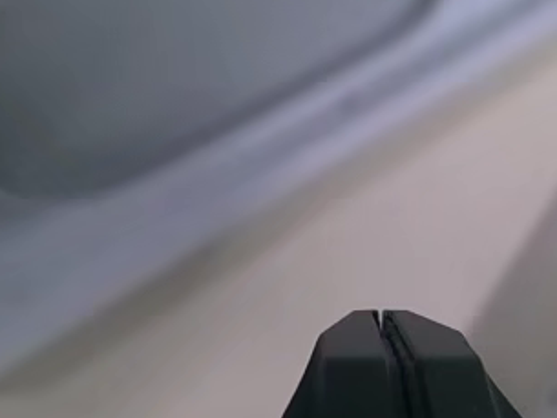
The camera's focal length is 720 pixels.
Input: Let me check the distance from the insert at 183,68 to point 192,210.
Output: 0.035 m
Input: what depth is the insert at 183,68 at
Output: 0.173 m
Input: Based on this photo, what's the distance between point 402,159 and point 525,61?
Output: 0.045 m
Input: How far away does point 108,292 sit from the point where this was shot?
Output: 0.153 m
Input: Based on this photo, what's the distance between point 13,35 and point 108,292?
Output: 0.064 m
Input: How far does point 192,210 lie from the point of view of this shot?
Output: 0.161 m
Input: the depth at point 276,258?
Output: 0.160 m
